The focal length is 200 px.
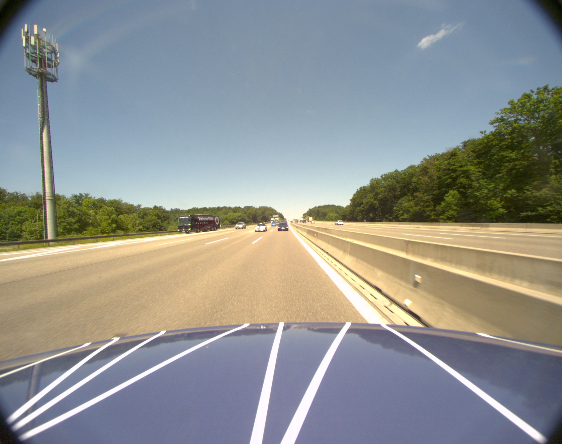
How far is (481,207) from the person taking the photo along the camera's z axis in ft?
156

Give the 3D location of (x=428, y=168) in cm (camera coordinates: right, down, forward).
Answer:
(4708, -1799, 6337)

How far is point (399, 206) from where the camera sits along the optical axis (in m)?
72.0

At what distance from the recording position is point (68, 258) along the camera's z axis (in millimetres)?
10451

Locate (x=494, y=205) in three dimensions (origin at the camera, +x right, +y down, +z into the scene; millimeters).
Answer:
(42146, -3777, 39178)

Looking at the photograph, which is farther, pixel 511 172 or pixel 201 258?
pixel 511 172

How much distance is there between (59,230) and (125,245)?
144 feet

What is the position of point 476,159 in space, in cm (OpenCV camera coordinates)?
(5149, -1722, 5233)

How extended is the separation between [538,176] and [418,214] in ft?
84.0

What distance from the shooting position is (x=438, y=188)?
55062mm

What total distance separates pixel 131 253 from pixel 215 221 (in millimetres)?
33687

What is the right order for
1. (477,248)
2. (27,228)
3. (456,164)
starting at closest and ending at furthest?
(477,248), (27,228), (456,164)

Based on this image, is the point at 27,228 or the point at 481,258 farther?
the point at 27,228

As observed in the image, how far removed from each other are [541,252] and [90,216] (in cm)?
7729

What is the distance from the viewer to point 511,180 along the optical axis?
3962cm

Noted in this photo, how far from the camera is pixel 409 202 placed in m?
65.2

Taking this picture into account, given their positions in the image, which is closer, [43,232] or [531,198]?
[531,198]

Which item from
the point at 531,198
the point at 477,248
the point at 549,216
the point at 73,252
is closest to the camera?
the point at 477,248

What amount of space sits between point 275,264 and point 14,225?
197 ft

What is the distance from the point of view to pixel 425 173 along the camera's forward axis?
6456 centimetres

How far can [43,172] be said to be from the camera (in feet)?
129

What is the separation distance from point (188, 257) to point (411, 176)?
92.0 meters

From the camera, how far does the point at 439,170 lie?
54.2 metres
